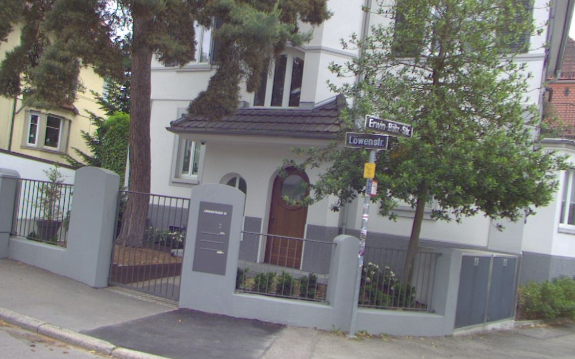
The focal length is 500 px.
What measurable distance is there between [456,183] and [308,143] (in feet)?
12.7

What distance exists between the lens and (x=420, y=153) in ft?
25.7

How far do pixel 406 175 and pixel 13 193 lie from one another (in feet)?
21.5

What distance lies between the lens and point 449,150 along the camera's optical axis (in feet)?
25.4

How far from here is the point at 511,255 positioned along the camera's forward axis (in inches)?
422

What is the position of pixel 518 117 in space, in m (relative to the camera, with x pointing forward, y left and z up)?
(7.55, -3.25, 0.84)

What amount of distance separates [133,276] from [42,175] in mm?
13070

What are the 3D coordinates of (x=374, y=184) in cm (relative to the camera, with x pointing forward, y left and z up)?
(717, -120, -7)

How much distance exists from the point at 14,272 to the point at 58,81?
314cm

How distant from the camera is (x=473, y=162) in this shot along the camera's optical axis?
7.65 metres

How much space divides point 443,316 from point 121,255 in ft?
19.5

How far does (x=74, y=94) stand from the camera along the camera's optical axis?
6.87m

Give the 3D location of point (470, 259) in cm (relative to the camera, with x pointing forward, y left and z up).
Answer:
(855, -299, -129)

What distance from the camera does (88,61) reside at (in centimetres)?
665

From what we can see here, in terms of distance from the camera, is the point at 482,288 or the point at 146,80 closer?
the point at 482,288

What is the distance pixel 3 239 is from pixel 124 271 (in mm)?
2347

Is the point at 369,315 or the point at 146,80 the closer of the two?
the point at 369,315

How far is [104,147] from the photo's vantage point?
854 inches

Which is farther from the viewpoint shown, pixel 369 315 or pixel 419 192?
pixel 419 192

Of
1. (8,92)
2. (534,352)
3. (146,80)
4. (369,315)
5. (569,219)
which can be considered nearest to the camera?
(369,315)

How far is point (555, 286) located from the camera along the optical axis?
1271 centimetres

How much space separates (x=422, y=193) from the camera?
7895 millimetres

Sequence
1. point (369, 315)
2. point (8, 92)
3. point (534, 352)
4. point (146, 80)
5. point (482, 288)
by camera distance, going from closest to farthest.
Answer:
1. point (369, 315)
2. point (534, 352)
3. point (482, 288)
4. point (146, 80)
5. point (8, 92)
